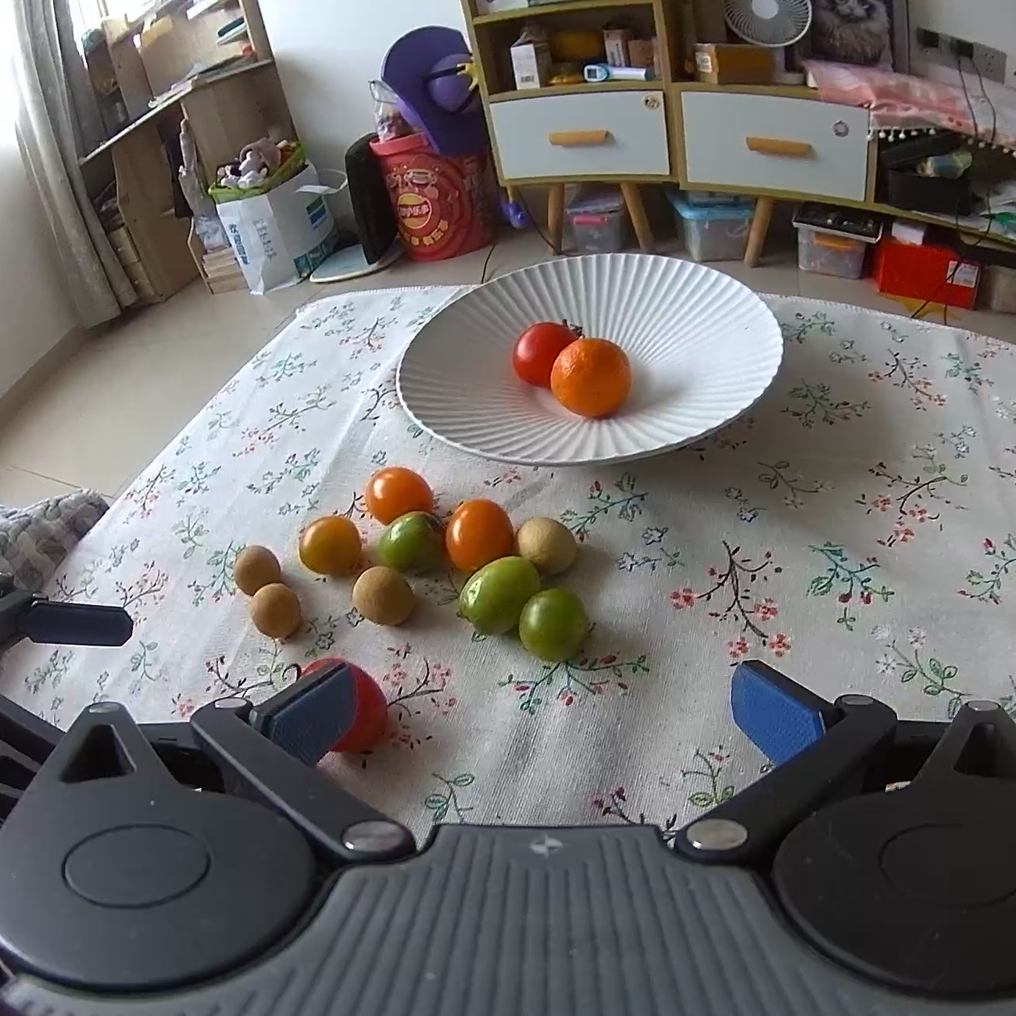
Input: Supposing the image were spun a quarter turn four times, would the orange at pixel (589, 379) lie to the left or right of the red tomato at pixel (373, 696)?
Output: Right
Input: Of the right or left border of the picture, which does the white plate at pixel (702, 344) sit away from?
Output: Left
